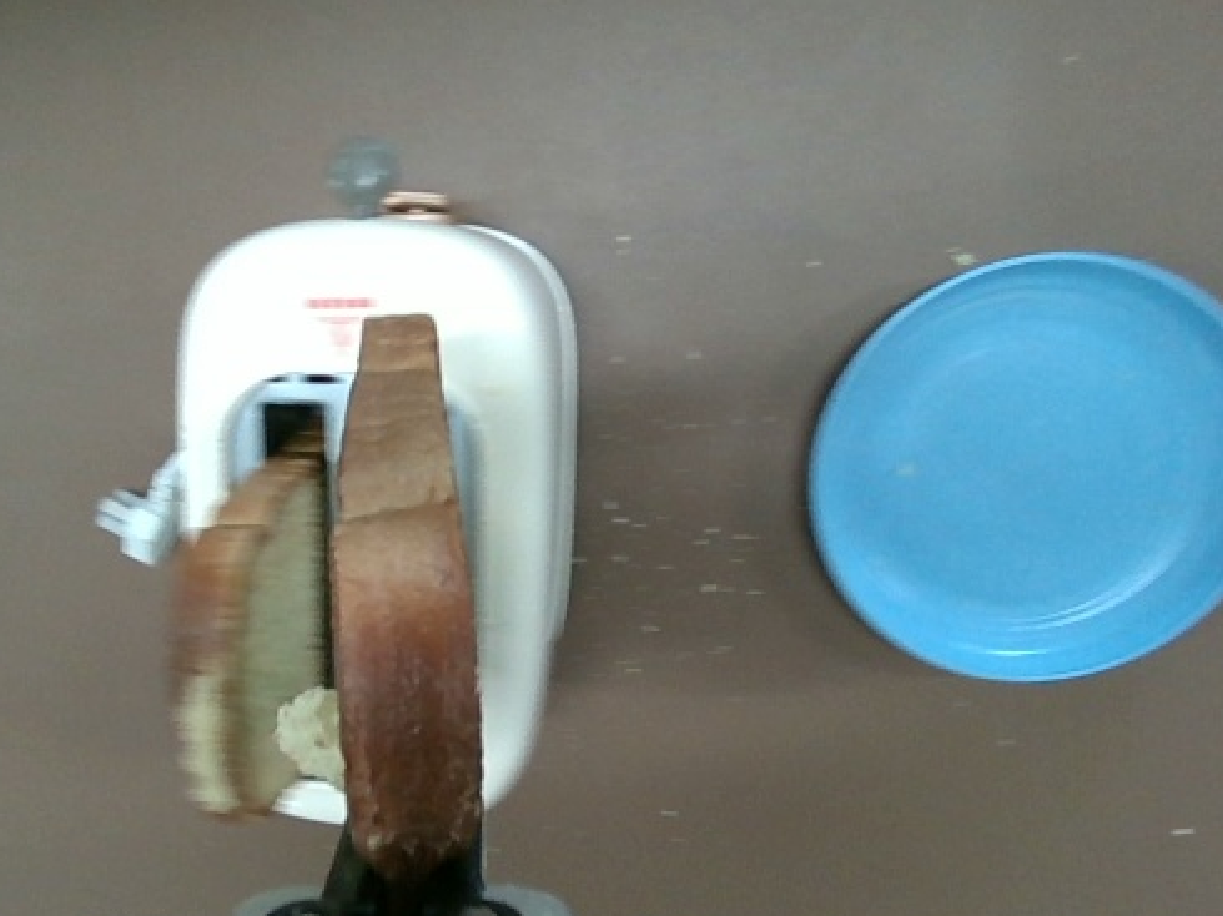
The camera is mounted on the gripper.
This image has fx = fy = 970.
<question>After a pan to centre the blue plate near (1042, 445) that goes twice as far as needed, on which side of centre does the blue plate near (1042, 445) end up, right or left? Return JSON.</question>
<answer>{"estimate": "left"}</answer>
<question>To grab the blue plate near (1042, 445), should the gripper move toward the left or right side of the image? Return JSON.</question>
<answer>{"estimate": "right"}</answer>
